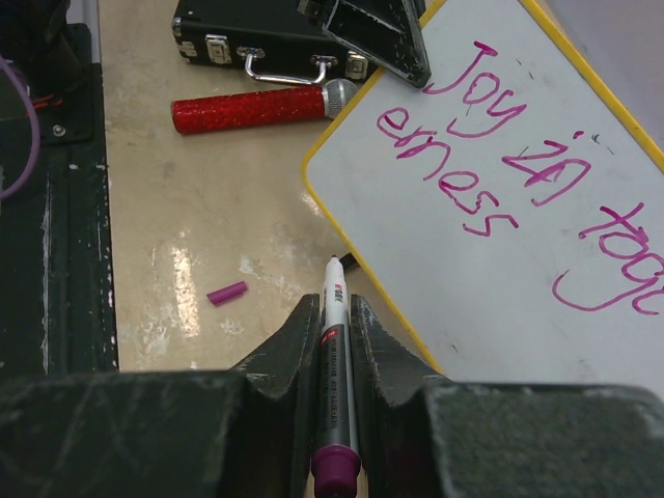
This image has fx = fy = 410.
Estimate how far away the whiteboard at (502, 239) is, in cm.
26.5
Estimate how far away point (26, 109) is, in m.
0.495
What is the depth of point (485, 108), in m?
0.258
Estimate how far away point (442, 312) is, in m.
0.308
